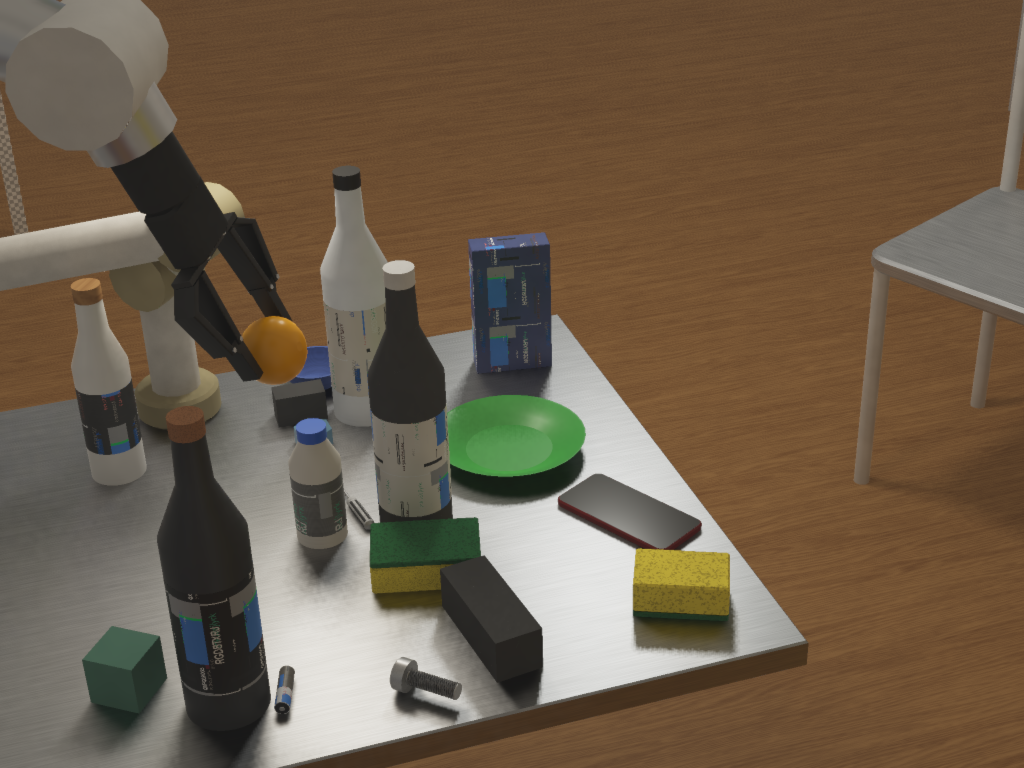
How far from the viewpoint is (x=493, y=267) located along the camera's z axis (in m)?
1.853

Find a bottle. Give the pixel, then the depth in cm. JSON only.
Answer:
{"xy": [317, 487], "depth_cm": 158.0}

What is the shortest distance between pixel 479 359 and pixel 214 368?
5.045 ft

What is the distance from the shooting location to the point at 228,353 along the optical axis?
135.4cm

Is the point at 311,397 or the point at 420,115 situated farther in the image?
the point at 420,115

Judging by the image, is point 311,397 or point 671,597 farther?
point 311,397

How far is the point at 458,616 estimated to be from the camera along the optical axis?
1.489 metres

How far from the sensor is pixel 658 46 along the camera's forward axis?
5.099m

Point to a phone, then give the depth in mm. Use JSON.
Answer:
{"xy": [629, 513], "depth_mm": 1642}

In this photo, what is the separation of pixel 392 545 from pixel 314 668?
15.8cm

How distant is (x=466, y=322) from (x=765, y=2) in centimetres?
252.7

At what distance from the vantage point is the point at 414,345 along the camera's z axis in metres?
1.517

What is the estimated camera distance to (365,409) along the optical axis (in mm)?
1811

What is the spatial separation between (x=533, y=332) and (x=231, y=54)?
3.528 metres

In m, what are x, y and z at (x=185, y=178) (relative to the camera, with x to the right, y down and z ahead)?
(-0.268, -0.169, 1.297)

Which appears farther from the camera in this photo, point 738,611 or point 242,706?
point 738,611

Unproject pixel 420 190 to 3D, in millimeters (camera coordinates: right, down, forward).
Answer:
(-239, -506, 4129)

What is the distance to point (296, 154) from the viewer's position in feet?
14.348

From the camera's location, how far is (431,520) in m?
1.591
